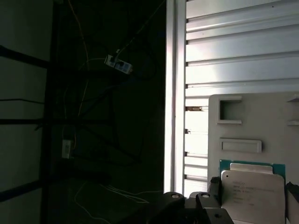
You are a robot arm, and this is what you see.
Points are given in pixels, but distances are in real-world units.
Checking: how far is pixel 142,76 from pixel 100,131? 18.4 in
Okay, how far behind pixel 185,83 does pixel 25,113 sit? 41.9 in
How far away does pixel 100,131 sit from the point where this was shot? 49.8 in
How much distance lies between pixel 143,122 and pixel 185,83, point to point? 34.8 in
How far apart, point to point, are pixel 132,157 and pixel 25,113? 34.7 in
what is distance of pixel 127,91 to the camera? 47.9 in
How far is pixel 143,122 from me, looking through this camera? 46.2 in
